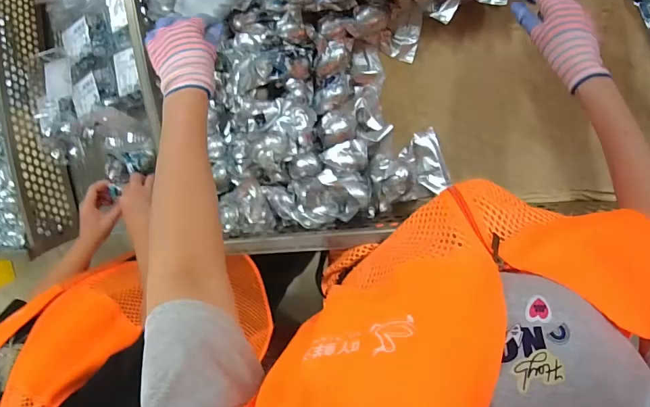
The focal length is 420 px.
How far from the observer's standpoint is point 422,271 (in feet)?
1.030

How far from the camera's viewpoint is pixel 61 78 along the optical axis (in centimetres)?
64.2

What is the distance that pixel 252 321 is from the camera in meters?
0.751

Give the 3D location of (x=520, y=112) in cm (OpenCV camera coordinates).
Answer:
(27.3, -13.2, 52.3)

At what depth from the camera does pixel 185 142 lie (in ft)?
1.321

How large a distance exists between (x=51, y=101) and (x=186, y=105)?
462mm

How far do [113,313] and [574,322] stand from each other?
1.784 ft

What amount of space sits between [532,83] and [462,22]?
0.125 metres

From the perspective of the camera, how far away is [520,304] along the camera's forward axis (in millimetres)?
257

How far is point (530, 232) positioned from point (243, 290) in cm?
57.1

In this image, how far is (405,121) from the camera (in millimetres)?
585

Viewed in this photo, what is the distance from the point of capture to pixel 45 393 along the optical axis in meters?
0.382

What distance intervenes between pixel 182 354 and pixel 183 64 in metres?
0.323

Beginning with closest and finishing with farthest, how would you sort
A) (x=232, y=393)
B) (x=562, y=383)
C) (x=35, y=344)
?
(x=562, y=383)
(x=232, y=393)
(x=35, y=344)

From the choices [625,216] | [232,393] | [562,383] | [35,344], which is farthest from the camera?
[35,344]

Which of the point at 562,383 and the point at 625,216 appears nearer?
the point at 562,383

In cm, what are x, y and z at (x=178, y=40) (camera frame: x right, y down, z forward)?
(-16.3, -19.5, 43.5)

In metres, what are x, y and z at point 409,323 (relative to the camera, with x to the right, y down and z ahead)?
(0.056, 0.076, 0.257)

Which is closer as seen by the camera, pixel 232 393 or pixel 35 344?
pixel 232 393

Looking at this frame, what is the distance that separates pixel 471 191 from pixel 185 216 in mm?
263

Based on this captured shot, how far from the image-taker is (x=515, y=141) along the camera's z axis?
53.3cm

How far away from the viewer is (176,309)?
0.979ft
